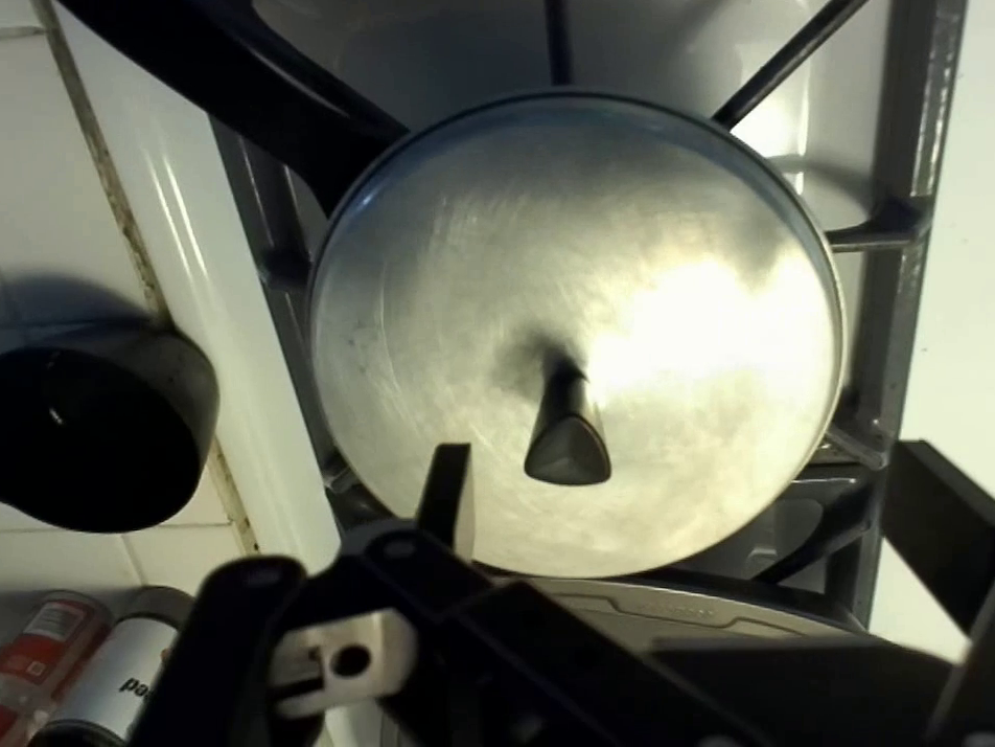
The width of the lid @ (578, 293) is 15 cm.
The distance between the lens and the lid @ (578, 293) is 21 cm.
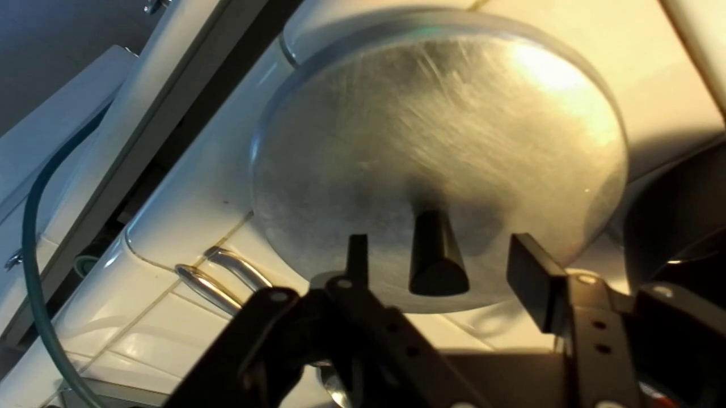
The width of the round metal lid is 15 cm.
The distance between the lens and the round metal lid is 14 cm.
